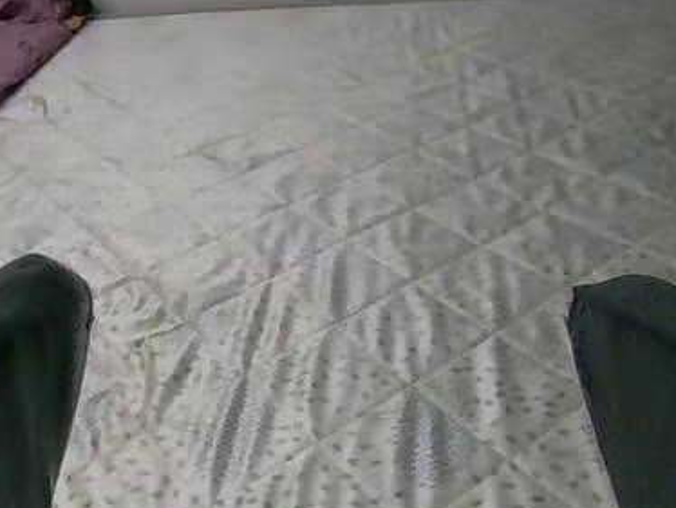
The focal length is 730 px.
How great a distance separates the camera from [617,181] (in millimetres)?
815

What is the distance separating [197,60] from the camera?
1150mm

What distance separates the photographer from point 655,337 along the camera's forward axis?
85 millimetres

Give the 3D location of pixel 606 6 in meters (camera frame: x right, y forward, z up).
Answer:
(0.416, 1.191, 0.387)

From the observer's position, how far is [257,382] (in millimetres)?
606

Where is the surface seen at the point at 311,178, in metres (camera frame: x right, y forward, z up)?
(-0.032, 0.855, 0.088)

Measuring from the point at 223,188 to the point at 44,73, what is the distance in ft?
1.681

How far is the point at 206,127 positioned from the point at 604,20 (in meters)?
0.629

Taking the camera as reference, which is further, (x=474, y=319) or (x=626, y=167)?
(x=626, y=167)

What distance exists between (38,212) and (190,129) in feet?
0.775

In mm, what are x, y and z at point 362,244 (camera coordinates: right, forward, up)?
(23, 748, 9)

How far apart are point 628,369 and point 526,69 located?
3.311ft

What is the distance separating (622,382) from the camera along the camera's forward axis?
94 millimetres

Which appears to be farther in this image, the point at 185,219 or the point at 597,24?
the point at 597,24

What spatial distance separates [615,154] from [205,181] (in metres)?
0.470

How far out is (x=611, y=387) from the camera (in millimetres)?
97

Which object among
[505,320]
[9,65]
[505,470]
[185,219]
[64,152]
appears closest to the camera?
[505,470]

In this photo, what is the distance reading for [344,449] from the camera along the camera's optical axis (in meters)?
0.551

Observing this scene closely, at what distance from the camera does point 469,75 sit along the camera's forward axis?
3.403 ft

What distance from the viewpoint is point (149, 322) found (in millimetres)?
671

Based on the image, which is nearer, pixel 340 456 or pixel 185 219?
pixel 340 456

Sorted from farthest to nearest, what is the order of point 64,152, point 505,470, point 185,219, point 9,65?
1. point 9,65
2. point 64,152
3. point 185,219
4. point 505,470

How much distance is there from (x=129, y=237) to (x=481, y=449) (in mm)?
437
